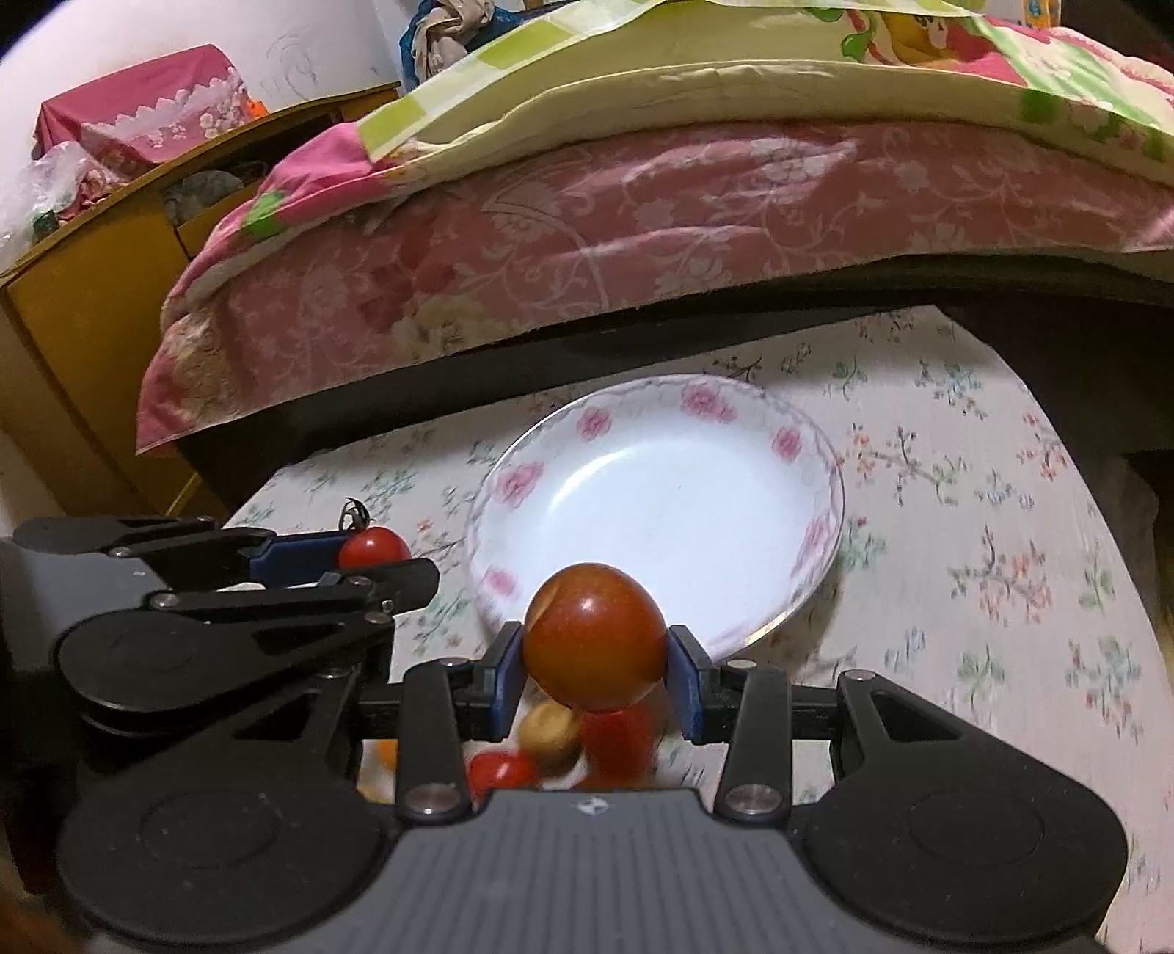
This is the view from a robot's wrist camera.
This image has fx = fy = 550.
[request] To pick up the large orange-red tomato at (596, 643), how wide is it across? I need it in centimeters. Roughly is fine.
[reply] About 3 cm across.
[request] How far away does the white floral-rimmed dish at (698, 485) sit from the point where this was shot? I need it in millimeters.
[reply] I'd say 281 mm.
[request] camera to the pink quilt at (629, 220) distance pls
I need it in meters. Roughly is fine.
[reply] It's roughly 0.29 m from the lens.
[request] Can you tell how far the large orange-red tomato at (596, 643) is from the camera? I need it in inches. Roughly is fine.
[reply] The large orange-red tomato at (596, 643) sits about 5 in away.
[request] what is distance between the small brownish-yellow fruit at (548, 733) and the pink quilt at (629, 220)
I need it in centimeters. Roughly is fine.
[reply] roughly 28 cm
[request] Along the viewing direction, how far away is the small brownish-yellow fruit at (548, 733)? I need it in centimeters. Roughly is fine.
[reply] 20 cm, roughly.
